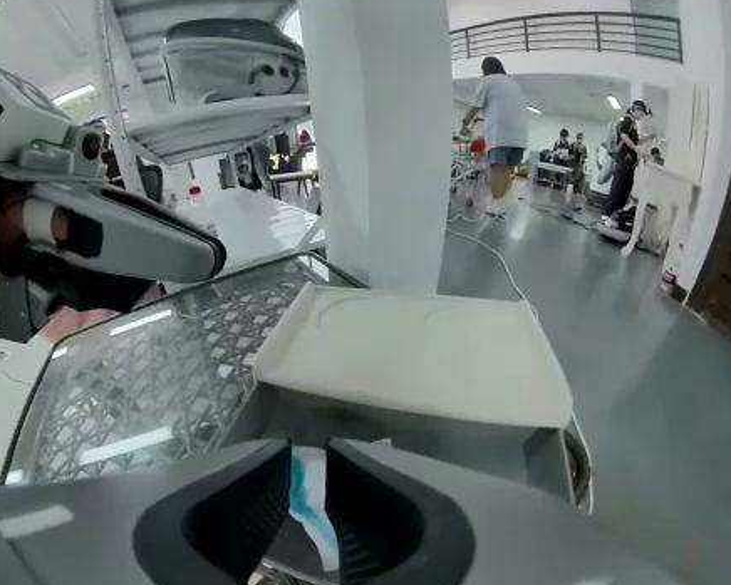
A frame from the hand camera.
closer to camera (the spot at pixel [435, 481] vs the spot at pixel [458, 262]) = the spot at pixel [435, 481]
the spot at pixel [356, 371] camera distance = 0.196 meters
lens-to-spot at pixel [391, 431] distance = 0.214 meters
